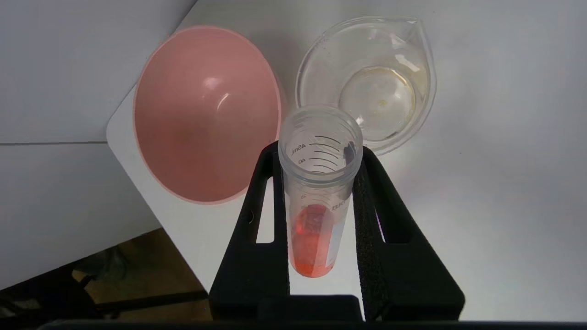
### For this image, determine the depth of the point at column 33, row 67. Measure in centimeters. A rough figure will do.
26 centimetres from the camera.

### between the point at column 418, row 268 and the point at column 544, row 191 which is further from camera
The point at column 544, row 191, it's more distant.

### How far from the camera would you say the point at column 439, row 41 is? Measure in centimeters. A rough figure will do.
I'd estimate 25 centimetres.

